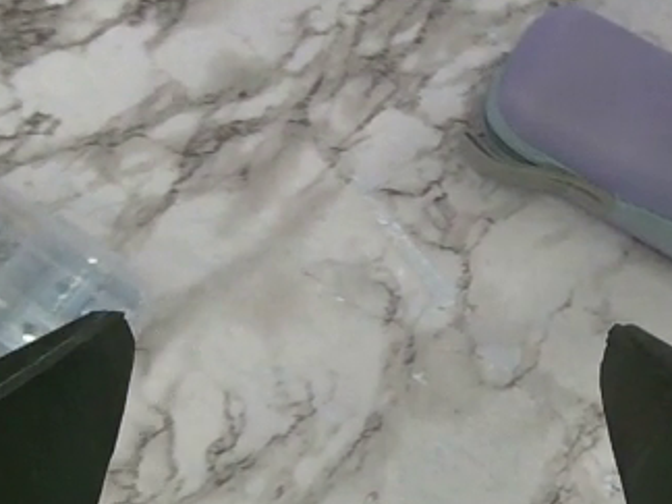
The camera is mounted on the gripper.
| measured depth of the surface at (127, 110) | 14 inches. |
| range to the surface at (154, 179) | 14 inches. |
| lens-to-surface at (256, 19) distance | 15 inches. |
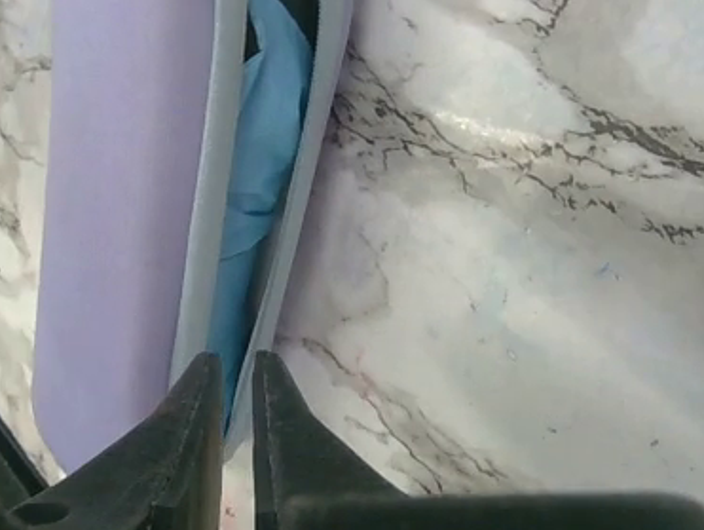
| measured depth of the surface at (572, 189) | 7 inches. |
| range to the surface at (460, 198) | 8 inches. |
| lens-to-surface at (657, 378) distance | 7 inches. |
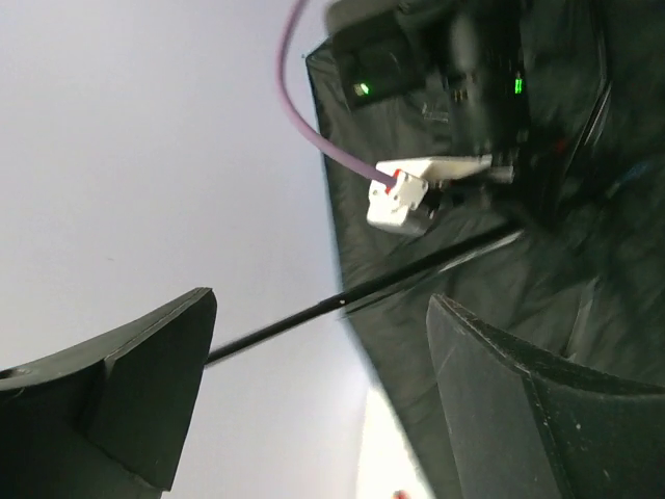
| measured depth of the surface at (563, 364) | 3 inches. |
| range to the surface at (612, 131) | 17 inches. |
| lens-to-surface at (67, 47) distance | 23 inches. |
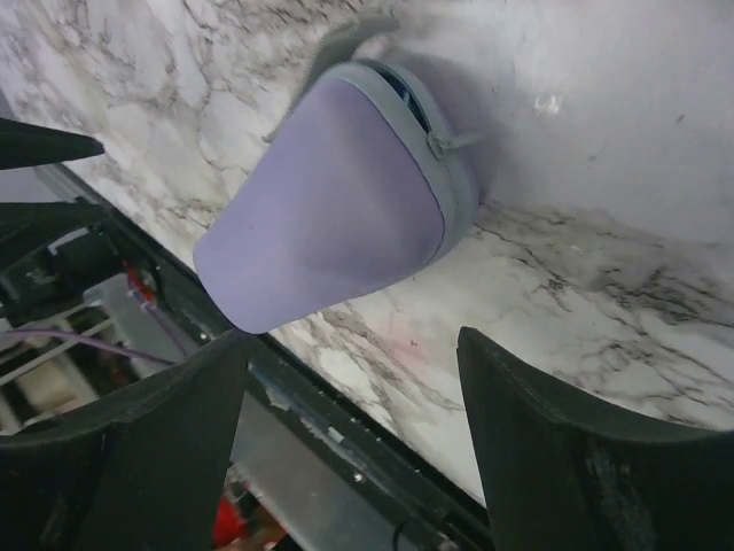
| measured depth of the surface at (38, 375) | 98 inches. |
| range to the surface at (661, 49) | 4 inches. |
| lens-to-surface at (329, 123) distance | 5 inches. |
